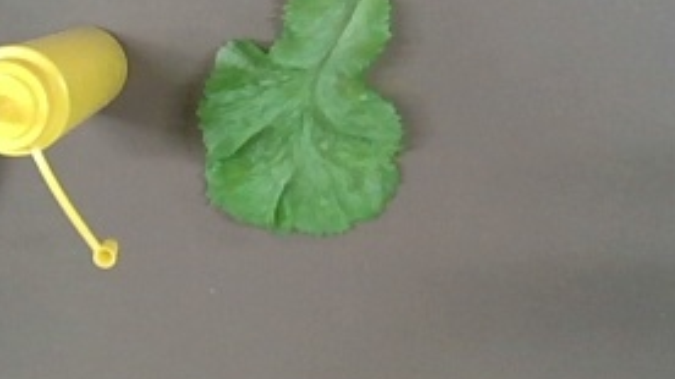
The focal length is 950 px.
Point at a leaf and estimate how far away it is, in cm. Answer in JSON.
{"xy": [302, 140], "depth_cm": 53.7}
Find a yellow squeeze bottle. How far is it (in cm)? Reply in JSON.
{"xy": [30, 91], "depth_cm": 38.9}
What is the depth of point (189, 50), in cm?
53.7
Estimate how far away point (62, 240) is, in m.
0.558
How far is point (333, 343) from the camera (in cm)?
56.4
